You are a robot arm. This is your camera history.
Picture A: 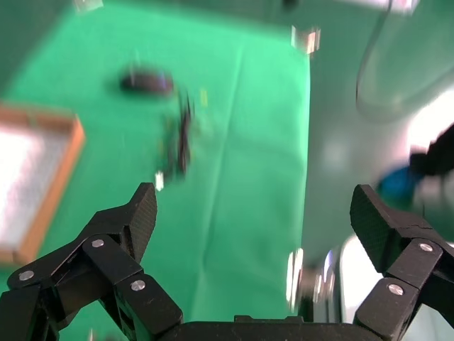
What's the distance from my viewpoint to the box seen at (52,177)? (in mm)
484
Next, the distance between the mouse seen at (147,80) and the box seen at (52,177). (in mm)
283
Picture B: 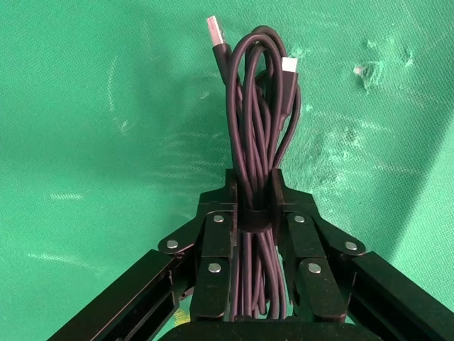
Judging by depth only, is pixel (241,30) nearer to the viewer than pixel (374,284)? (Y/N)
N
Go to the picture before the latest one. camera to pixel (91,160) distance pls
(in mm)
553
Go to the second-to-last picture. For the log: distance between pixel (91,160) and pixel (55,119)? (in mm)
90
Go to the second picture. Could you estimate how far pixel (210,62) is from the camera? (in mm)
206
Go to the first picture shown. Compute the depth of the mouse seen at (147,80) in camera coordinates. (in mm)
656
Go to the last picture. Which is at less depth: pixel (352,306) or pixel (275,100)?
pixel (352,306)
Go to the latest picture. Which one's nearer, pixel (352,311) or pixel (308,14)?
pixel (352,311)
